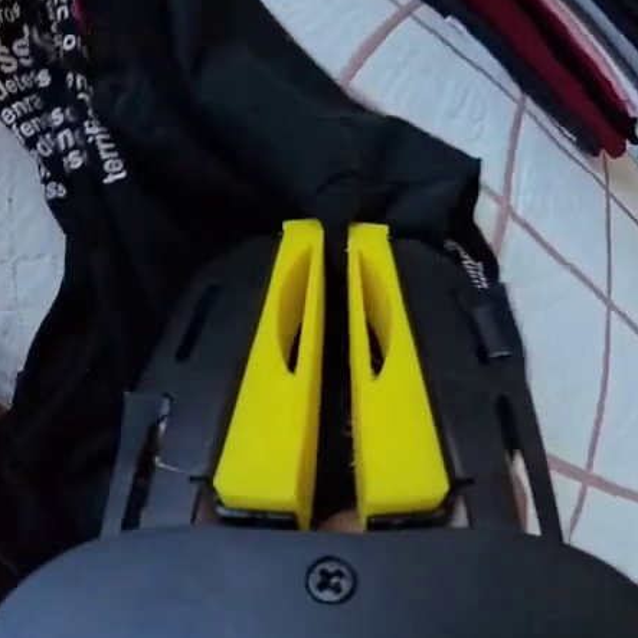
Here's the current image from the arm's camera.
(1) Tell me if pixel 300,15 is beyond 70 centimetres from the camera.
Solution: nope
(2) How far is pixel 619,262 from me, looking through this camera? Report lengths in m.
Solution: 0.399
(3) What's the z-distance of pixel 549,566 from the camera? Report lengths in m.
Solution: 0.047
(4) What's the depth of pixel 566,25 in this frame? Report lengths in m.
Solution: 0.316
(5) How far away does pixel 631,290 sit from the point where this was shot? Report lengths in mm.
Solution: 397
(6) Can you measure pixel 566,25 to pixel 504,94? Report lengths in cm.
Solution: 11.3
